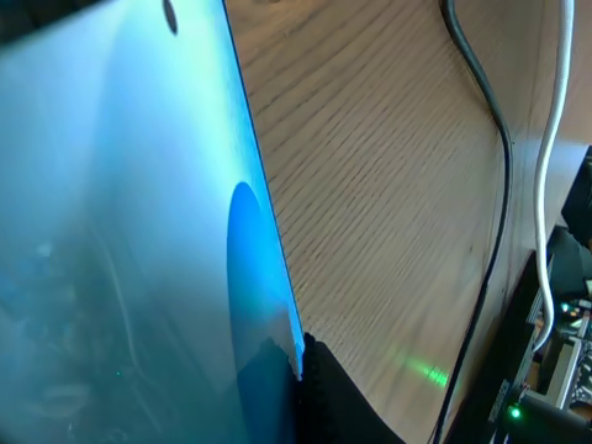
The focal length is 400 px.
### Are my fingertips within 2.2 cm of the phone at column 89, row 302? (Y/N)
N

